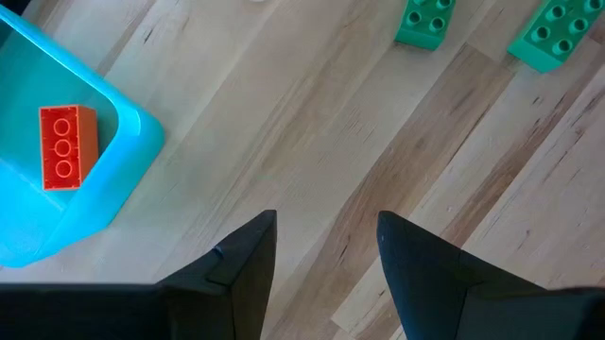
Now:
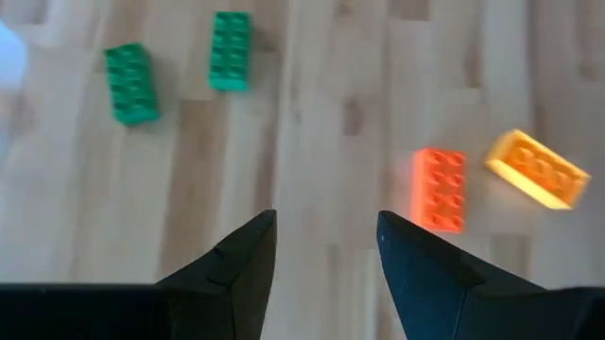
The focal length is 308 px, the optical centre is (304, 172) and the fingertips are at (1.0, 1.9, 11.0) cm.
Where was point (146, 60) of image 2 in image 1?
out of view
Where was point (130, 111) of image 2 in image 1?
[420, 29]
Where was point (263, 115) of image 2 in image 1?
[542, 110]
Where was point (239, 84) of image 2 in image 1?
[548, 63]
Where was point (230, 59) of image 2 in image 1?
[564, 30]
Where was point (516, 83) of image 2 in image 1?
out of view
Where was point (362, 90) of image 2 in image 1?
out of view
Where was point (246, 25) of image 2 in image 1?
out of view
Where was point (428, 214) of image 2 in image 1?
out of view
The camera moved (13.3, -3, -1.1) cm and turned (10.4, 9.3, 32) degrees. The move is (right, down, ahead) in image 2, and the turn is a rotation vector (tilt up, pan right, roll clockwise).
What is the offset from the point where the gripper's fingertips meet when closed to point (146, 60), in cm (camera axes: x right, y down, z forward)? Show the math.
In image 1: out of view, so can't triangulate
Estimated depth: about 26.0 cm
Right of the camera: about -13.6 cm
Down from the camera: about -9.6 cm
From the fingertips = (right, down, depth) - fingertips = (-13.6, -9.6, 26.0) - (1.0, 1.9, 11.0) = (-14.6, -11.5, 15.0) cm
Would the fingertips close on that exact spot? no
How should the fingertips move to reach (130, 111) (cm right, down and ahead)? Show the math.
In image 1: (420, 29)
Lens distortion: small
Corrected for the turn = (420, 29) rotated by (-10.4, -9.3, -32) degrees = (293, 71)
Shift in x = 293 - 130 = 163 px
Pixels from centre = 293 - 304 = -11 px
Depth = (focal length * move right - pixels from centre * move ahead) / shift = (308 * 13.3 - (-11) * (-1.1)) / 163 = (4096.4 - 12.1) / 163 = 4084.3 / 163 = 25.1 cm
Right of the camera = (x - centre x) * depth / focal length = (130 - 304) * 25.1 / 308 = -14.2 cm
Down from the camera = (y - centre y) * depth / focal length = (111 - 172) * 25.1 / 308 = -5.0 cm
From the fingertips = (right, down, depth) - fingertips = (-14.2, -5.0, 25.1) - (1.0, 1.9, 11.0) = (-15.2, -6.9, 14.1) cm
Would the fingertips close on that exact spot? no
